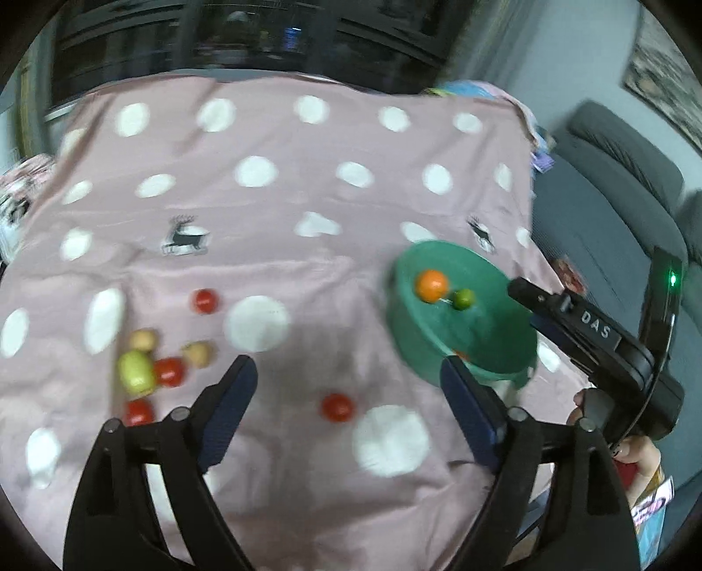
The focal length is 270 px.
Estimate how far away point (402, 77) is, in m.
1.176
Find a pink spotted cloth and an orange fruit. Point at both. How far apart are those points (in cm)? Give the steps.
Pink spotted cloth: at (281, 195), depth ~ 42.7 cm
Orange fruit: at (432, 284), depth ~ 34.9 cm
Gap in the image plane ~ 27.3 cm
Depth gap = 42.7 - 34.9 = 7.8 cm
Distance = sqrt(gap in the image plane**2 + depth gap**2) = sqrt(27.3**2 + 7.8**2) = 28.4 cm
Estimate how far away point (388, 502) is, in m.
0.177
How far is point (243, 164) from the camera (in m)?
0.420
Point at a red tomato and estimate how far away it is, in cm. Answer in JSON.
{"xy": [169, 369], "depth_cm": 19.2}
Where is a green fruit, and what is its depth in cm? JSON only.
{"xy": [135, 367], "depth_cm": 17.1}
